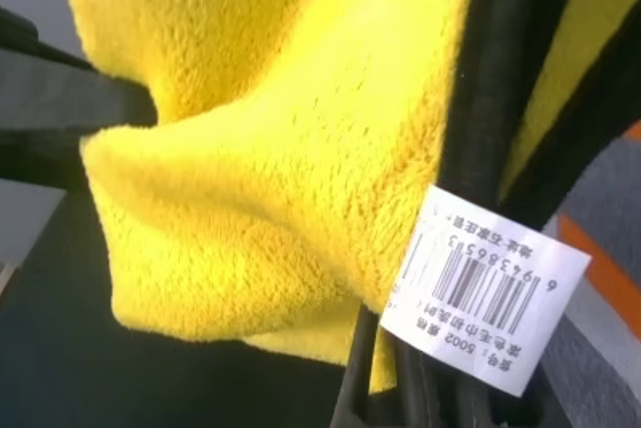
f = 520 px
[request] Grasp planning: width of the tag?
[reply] 2.5 centimeters
